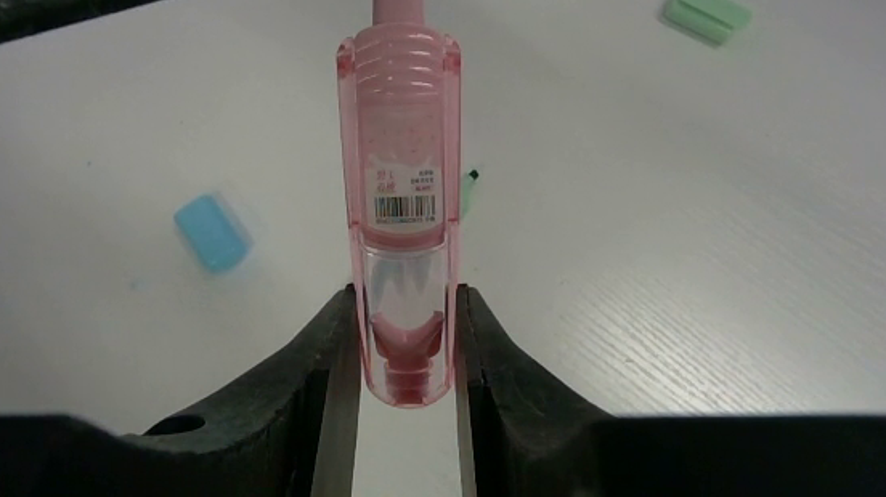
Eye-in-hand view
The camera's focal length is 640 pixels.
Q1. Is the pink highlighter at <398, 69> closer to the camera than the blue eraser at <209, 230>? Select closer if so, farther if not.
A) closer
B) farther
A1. A)

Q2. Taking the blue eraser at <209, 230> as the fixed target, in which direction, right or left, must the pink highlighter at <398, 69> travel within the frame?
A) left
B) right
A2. A)

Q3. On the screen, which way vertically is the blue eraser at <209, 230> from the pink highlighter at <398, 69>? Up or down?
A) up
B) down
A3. B)

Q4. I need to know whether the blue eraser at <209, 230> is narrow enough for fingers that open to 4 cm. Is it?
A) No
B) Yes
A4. B)

